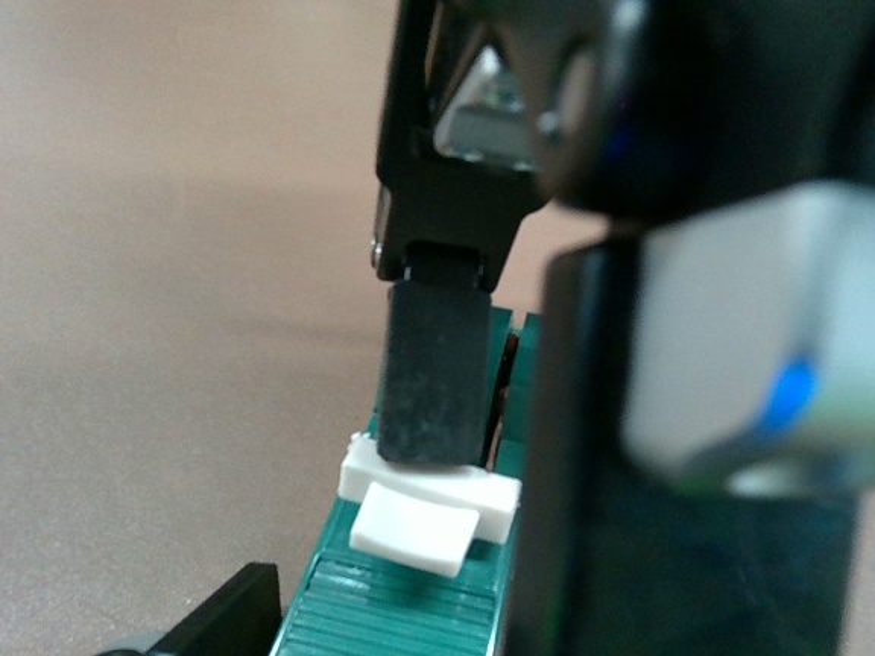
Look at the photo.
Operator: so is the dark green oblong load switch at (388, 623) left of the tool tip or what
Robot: Yes.
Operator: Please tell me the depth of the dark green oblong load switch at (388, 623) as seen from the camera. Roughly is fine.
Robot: 0.12 m.
